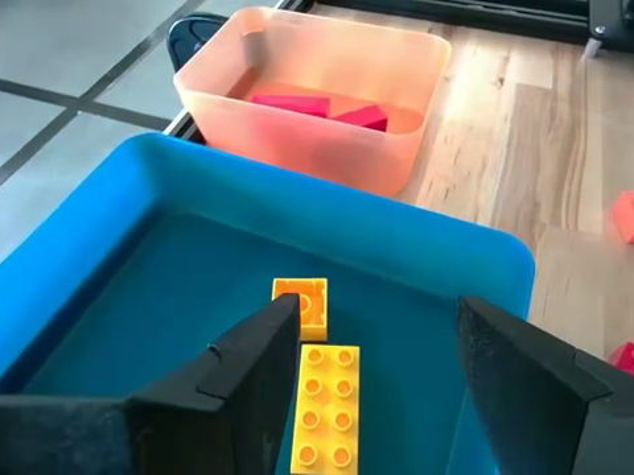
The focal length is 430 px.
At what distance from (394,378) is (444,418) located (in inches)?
1.36

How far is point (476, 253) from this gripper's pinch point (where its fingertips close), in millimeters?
142

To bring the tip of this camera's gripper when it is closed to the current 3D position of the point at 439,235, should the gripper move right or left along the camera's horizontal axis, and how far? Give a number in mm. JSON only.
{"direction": "right", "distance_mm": 51}

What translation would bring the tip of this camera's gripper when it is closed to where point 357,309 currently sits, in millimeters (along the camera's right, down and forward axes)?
(8, 25, 161)

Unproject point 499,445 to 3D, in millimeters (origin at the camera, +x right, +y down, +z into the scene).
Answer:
(36, 41, 80)

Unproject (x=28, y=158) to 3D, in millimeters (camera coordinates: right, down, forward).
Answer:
(-1050, -286, 1627)

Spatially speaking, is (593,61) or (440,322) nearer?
(440,322)

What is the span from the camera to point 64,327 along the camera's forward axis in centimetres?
26.9

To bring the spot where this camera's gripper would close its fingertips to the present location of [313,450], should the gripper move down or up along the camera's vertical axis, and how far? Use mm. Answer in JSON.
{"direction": "down", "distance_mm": 81}

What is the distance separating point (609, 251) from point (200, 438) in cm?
31.5

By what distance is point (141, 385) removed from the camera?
250 millimetres

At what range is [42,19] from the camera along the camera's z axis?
2235 mm

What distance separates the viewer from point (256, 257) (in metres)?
0.30

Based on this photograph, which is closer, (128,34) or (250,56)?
(250,56)

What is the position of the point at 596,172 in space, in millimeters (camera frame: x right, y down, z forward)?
(221, -52, 323)

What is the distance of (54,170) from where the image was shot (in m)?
1.58

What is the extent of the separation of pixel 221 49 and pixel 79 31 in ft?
7.40

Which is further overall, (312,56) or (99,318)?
(312,56)

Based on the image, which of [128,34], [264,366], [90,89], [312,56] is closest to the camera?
[264,366]

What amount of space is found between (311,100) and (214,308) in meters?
0.18

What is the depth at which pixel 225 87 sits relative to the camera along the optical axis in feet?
1.22

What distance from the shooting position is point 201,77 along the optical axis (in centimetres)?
34.0

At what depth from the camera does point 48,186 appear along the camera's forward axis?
153.5 cm

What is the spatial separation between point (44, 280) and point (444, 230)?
22.7cm

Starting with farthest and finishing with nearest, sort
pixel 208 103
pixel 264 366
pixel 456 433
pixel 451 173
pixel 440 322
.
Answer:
pixel 451 173, pixel 208 103, pixel 440 322, pixel 456 433, pixel 264 366

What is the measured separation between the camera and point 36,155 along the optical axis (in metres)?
1.64

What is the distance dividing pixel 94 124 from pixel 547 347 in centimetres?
193.3
